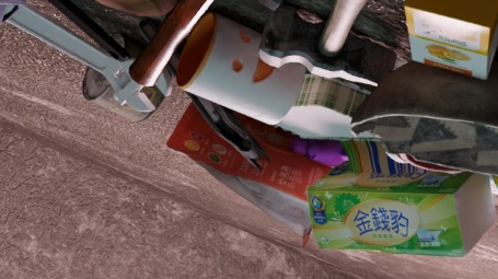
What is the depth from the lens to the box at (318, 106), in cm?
111.3
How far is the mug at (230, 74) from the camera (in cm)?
99.9
